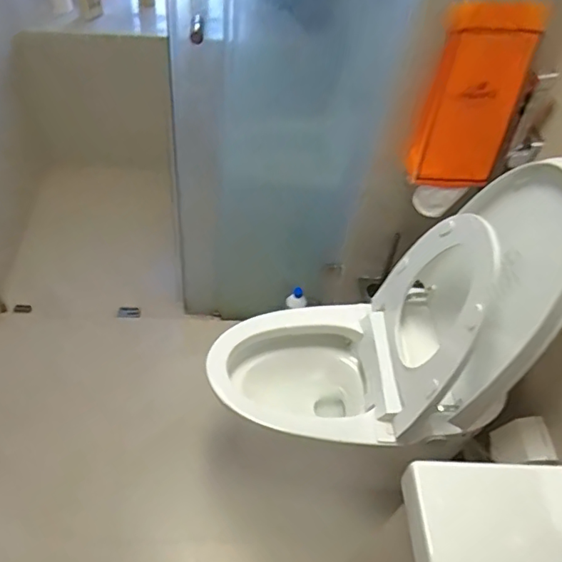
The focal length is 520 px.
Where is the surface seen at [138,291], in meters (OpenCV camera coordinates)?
(-0.515, 0.040, 1.854)

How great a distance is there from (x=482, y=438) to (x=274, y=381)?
1.697 ft

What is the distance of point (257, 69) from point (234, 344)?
96.6 cm

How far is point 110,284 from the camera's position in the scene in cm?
185.5

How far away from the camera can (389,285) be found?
4.231ft

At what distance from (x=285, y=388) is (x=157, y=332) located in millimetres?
579

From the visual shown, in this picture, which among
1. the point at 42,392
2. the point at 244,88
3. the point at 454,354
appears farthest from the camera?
the point at 244,88

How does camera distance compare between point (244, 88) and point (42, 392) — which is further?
point (244, 88)

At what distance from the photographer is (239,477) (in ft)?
4.849

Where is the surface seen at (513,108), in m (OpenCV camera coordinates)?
(0.476, -0.350, 1.175)

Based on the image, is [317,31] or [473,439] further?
[317,31]

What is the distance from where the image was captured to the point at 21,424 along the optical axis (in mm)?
1519

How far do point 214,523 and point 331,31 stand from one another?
1.498 meters

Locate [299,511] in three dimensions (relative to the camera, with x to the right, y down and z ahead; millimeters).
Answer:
(52, 638, 1404)

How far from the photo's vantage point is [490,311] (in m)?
1.058

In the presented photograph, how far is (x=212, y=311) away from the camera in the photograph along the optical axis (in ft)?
5.963

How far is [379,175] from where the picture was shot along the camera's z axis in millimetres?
1448

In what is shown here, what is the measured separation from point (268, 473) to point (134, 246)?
981 millimetres

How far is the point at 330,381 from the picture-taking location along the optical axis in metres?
1.411

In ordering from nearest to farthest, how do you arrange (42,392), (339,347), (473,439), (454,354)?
(454,354)
(473,439)
(339,347)
(42,392)

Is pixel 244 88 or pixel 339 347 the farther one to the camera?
pixel 244 88

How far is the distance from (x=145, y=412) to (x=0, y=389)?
47.6cm

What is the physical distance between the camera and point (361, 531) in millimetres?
1328
